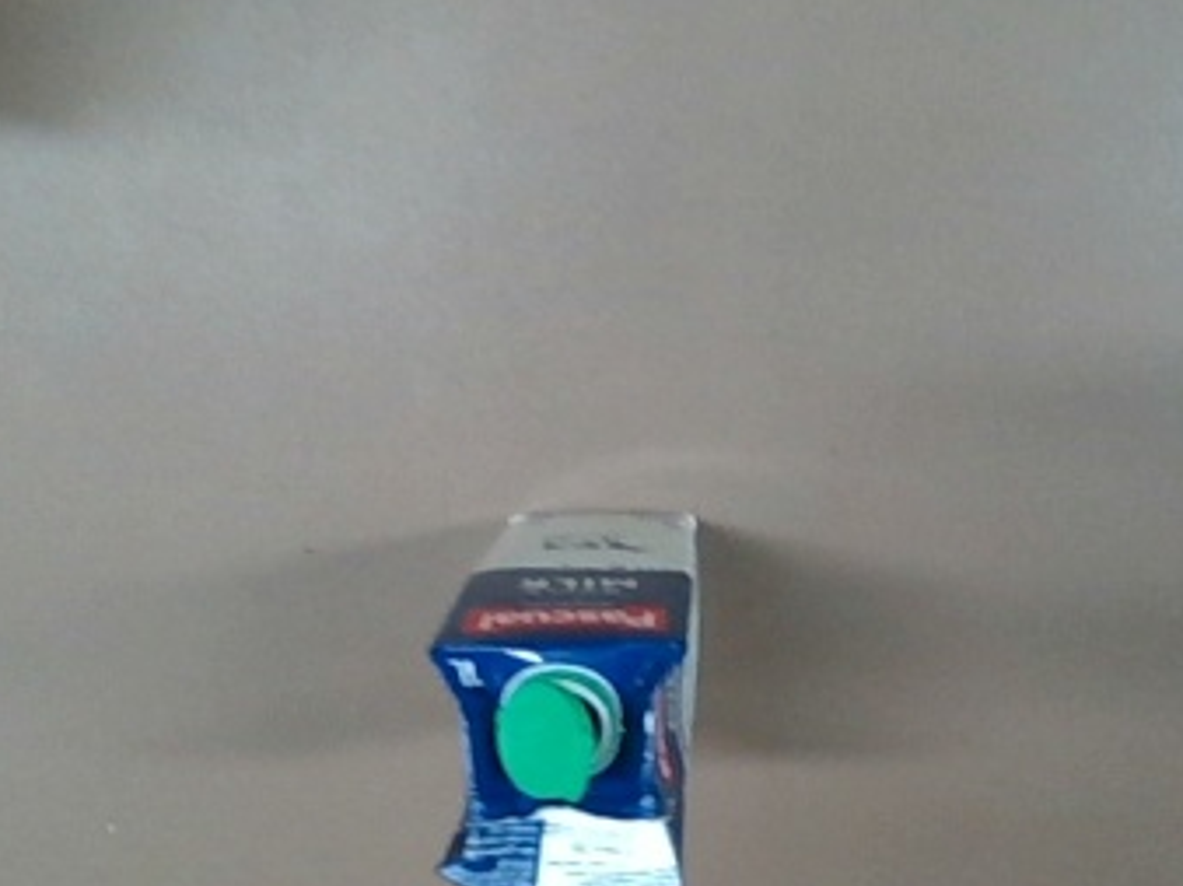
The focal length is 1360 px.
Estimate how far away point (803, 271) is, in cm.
52.8
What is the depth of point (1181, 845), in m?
0.577
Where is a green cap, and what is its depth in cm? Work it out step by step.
Pixel: (561, 712)
Opposite edges: (560, 667), (560, 800)
Span in the image = 800 - 667 = 133 px
Real span ≈ 3.5 cm
Depth = focal length × real span / span in the image = 1360 × 3.5 / 133 = 35.8 cm
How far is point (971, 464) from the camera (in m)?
0.543
